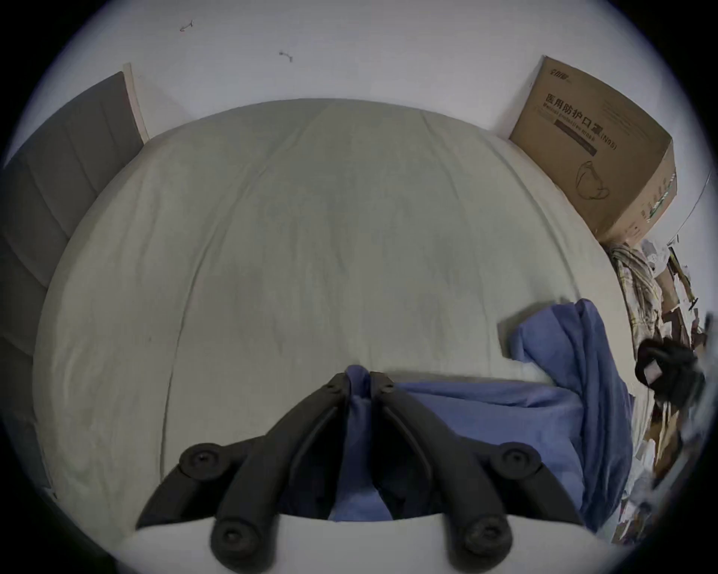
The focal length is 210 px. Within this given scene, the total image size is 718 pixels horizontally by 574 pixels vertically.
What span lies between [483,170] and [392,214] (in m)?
0.285

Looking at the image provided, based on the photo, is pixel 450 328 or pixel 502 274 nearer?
pixel 450 328

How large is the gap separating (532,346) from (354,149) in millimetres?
359

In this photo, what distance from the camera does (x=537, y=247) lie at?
245 mm

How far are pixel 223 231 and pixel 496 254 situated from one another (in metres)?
0.308

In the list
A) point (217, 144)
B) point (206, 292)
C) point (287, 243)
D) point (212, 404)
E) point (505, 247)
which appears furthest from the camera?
point (217, 144)

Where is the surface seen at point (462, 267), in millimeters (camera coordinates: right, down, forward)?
(105, -21, 200)

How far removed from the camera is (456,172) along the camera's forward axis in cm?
30.7

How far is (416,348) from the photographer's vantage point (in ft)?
0.510

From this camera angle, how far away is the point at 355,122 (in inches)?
14.78

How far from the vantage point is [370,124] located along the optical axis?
1.243ft

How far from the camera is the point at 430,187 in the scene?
26.5 centimetres

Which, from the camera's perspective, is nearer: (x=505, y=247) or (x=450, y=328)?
(x=450, y=328)

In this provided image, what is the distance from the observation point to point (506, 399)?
135 millimetres

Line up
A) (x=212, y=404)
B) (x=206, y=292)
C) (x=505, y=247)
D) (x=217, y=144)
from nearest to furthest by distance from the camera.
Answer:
(x=212, y=404) → (x=206, y=292) → (x=505, y=247) → (x=217, y=144)

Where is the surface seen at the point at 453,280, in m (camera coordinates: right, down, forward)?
(0.089, -0.007, 0.190)

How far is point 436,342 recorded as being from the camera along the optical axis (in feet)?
0.522

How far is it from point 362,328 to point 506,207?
0.314 meters

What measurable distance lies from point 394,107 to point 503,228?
571 millimetres

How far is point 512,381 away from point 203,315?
273 mm

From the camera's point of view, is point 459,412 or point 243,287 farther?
point 243,287

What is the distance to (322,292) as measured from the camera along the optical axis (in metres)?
0.169

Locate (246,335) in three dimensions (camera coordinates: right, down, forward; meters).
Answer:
(-0.085, 0.036, 0.143)
